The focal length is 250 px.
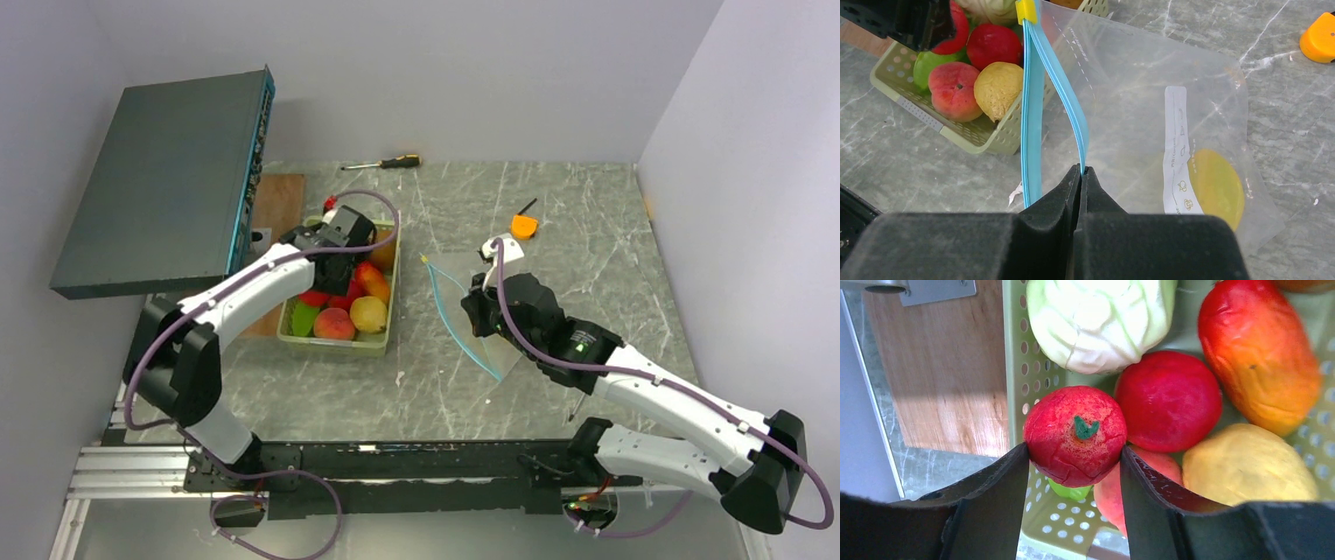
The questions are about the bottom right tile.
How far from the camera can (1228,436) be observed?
0.16 m

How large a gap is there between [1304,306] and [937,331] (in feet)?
1.07

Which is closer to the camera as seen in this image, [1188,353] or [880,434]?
[1188,353]

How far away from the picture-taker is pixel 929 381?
0.29m

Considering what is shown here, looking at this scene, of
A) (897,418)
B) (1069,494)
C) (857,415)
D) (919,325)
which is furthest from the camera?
(857,415)

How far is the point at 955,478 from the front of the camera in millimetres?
349

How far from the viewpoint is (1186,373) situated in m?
0.16

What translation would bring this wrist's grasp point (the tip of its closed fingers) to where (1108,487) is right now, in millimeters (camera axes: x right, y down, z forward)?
(22, 32, 39)

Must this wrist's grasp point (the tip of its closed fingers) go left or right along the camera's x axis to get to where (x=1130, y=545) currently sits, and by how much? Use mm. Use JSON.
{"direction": "right", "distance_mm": 25}

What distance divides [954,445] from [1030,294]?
0.24m

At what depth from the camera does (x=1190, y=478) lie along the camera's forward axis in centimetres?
16.8

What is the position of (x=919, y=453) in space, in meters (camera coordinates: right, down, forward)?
(-0.242, 0.045, 0.360)

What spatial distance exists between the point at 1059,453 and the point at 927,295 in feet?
0.80

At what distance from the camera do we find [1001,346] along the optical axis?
248 millimetres

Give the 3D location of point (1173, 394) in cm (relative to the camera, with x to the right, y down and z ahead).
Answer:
(5.4, -1.7, 15.7)

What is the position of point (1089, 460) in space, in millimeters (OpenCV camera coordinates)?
(2, 20, 130)

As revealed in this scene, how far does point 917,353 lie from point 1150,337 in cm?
27.5

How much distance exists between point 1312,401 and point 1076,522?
0.20 metres

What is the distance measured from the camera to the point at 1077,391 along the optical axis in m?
0.14

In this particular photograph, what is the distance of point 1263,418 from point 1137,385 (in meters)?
0.09

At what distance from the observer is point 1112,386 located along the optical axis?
0.757ft

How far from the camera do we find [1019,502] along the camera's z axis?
0.380 feet

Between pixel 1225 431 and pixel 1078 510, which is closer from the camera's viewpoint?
pixel 1225 431

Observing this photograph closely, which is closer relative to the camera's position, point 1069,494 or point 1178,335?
point 1178,335

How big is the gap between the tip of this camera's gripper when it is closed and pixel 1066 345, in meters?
0.06

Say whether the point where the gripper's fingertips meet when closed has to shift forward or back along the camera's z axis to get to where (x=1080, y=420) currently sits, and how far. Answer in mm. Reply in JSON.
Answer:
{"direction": "back", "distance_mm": 21}

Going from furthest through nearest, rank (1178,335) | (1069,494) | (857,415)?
(857,415)
(1069,494)
(1178,335)
